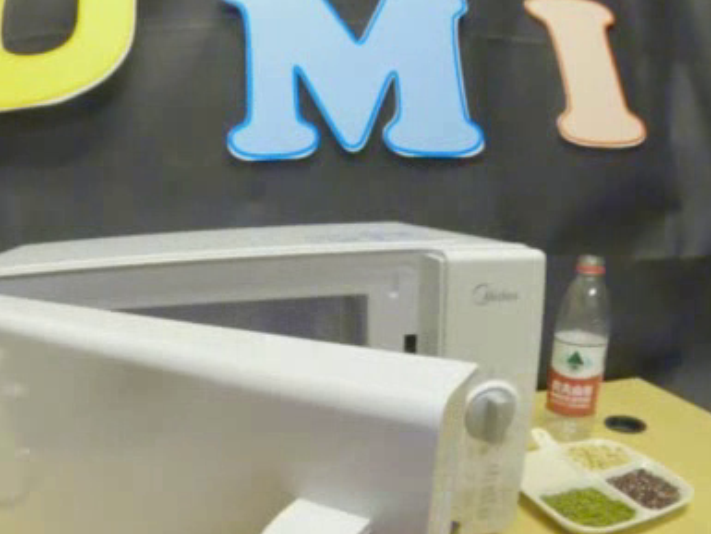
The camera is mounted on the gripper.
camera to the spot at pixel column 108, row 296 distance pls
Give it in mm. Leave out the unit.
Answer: 336
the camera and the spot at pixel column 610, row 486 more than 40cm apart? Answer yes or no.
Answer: yes
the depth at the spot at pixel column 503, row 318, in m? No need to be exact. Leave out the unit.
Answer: 0.40
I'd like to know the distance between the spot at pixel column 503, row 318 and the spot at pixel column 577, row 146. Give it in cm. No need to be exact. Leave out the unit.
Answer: 61
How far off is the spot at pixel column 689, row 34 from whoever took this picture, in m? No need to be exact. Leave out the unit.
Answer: 0.98
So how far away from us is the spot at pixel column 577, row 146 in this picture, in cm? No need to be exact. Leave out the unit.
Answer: 89
